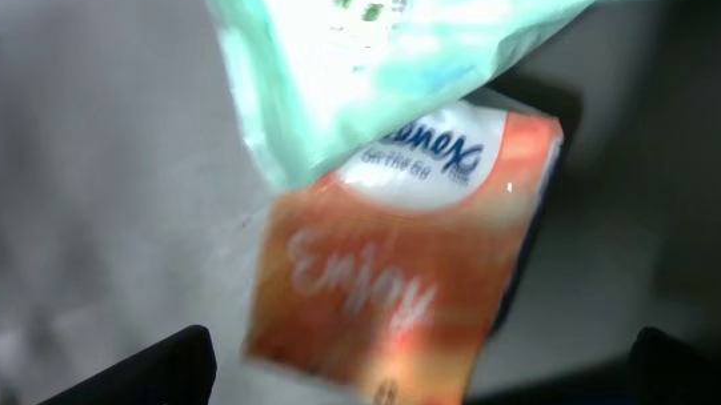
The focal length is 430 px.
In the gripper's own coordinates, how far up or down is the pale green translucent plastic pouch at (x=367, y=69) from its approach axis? Up 2.3in.
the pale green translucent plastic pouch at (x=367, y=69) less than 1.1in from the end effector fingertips No.
